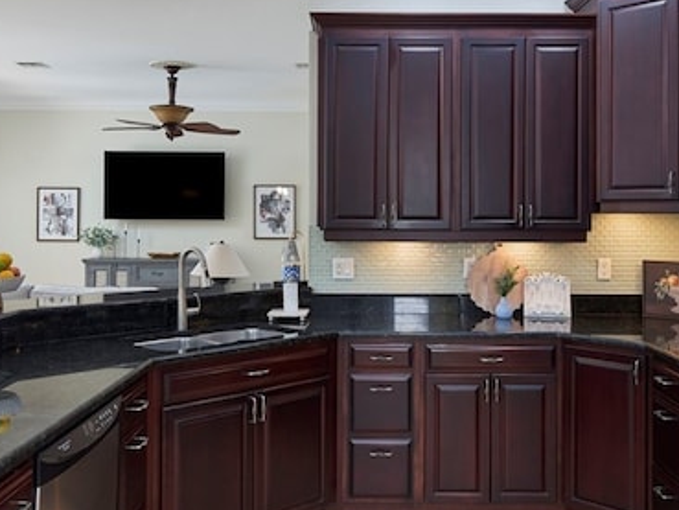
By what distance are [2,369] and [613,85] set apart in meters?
2.96

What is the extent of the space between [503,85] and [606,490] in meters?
1.99

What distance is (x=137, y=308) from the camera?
3.44 meters

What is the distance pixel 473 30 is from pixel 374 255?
131 cm

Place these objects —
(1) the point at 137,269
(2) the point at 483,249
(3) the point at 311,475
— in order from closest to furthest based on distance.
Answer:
(3) the point at 311,475 → (2) the point at 483,249 → (1) the point at 137,269

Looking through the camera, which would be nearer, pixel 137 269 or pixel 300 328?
pixel 300 328

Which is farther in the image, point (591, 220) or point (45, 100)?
point (45, 100)

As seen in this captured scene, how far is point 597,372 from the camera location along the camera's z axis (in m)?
3.33

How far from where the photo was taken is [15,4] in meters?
4.67

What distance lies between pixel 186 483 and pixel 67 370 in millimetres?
675

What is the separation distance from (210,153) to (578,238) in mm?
5728

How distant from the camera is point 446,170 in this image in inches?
147

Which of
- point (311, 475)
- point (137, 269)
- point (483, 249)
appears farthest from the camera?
point (137, 269)

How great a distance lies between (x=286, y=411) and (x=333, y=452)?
40 cm

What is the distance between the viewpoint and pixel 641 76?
3476 millimetres

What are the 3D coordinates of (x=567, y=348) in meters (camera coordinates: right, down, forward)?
(1.06, 0.44, 3.44)

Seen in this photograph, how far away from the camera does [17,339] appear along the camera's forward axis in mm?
2957

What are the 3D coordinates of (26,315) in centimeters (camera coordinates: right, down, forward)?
(-125, 24, 299)

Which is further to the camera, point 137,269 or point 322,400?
point 137,269

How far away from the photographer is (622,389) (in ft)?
10.6

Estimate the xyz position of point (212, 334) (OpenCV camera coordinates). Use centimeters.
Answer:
(-59, 37, 348)

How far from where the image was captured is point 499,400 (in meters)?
3.46

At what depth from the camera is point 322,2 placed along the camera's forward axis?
13.0ft
